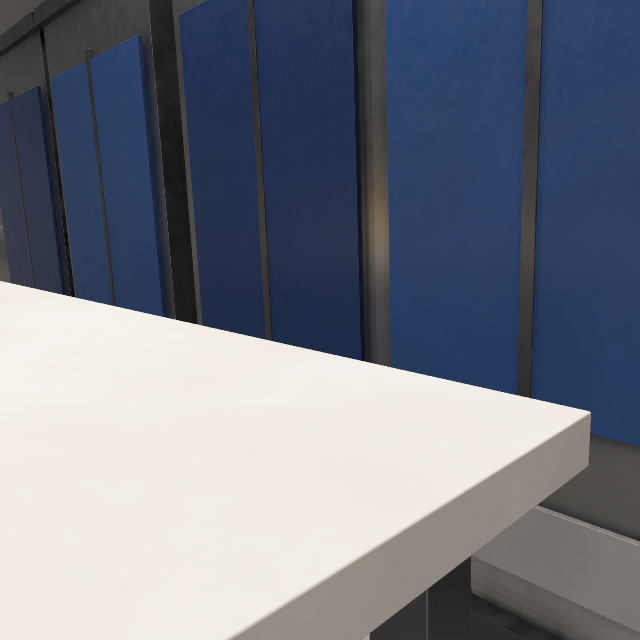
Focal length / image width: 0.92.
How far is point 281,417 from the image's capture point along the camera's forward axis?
50.8cm

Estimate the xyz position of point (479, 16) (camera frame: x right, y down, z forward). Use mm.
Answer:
(298, -566, 1101)

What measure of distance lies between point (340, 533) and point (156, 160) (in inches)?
77.57

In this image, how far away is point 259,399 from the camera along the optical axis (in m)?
0.558

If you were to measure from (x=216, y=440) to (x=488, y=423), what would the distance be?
21.8 centimetres

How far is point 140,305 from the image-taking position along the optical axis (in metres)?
2.309

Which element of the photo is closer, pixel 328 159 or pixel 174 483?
pixel 174 483

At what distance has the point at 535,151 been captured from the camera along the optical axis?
1.060 meters

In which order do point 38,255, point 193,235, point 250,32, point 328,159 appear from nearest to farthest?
1. point 328,159
2. point 250,32
3. point 193,235
4. point 38,255

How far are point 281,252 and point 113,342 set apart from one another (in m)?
0.849

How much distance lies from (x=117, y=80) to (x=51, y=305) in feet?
4.252

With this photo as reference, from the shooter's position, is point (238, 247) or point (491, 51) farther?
point (238, 247)

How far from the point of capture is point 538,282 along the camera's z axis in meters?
1.099

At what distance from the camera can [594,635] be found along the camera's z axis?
3.769 ft

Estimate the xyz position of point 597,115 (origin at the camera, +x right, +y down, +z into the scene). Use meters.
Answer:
(0.460, -0.339, 0.978)

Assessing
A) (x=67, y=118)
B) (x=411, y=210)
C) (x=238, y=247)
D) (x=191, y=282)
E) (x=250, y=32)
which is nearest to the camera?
(x=411, y=210)

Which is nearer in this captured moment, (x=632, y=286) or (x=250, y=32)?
(x=632, y=286)

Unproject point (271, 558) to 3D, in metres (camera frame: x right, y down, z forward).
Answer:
(-0.025, 0.123, 0.305)

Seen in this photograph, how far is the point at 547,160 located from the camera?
1.050 meters

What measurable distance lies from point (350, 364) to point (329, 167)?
34.83 inches

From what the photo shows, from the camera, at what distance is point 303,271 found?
1575 millimetres

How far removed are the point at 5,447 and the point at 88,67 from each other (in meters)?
2.231

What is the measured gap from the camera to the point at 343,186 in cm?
142.1
